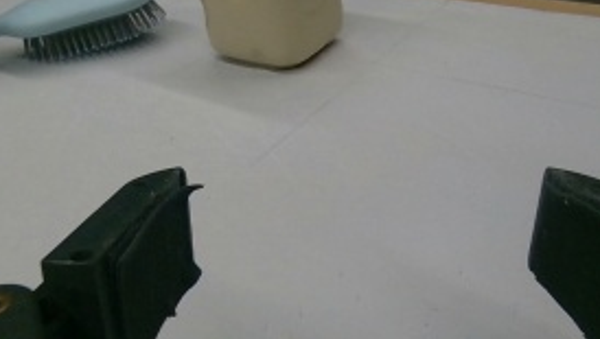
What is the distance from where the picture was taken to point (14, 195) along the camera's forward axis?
0.24 m

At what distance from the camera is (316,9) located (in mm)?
315

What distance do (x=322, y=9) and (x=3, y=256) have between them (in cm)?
23.3

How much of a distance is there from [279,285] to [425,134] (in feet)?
0.40

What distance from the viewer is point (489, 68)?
309 millimetres

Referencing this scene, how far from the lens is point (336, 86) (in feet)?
1.00

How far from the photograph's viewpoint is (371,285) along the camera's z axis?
177 millimetres

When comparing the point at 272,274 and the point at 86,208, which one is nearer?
the point at 272,274

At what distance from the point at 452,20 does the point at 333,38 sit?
4.21 inches

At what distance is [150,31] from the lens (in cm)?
41.1

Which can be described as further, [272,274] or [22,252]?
[22,252]

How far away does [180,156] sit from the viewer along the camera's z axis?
0.26 meters

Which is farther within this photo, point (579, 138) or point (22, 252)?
point (579, 138)

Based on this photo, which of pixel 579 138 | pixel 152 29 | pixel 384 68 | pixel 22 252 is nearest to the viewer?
pixel 22 252

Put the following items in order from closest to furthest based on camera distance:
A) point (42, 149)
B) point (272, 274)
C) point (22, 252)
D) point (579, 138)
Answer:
point (272, 274), point (22, 252), point (579, 138), point (42, 149)

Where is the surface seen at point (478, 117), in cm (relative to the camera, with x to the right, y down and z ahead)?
(10.0, -2.9, 26.3)

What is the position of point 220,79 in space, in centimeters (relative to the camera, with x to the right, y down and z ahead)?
(-5.4, -6.1, 32.7)

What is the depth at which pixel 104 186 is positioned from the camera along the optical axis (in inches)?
9.44

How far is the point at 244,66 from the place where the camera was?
1.117 ft

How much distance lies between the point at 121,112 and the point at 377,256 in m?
0.19

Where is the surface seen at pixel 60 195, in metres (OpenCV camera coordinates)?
(-0.117, 0.013, 0.238)

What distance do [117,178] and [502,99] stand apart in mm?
220

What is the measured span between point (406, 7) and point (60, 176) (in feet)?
1.01
